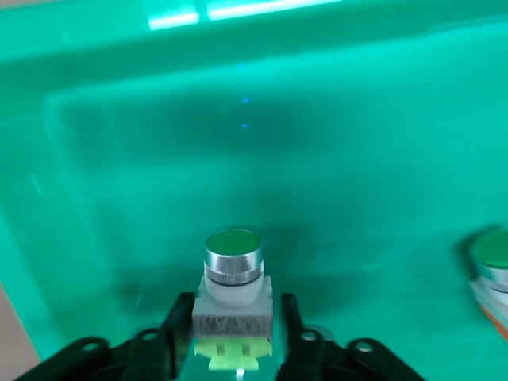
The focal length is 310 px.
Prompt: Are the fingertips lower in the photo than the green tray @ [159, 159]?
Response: yes

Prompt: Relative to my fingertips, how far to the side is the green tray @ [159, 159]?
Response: left 3.4 centimeters

